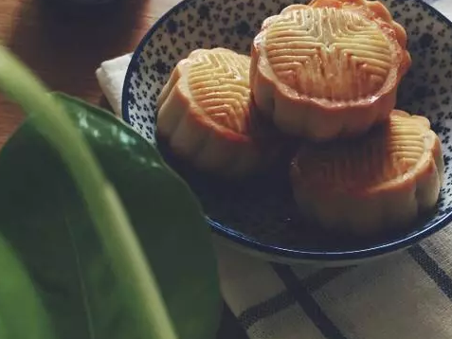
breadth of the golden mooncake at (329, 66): 6.8 cm
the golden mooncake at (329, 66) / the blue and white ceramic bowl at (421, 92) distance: 8.7 cm
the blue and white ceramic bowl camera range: 56.0 cm
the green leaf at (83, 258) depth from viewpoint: 33.3 cm
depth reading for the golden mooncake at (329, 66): 49.0 cm
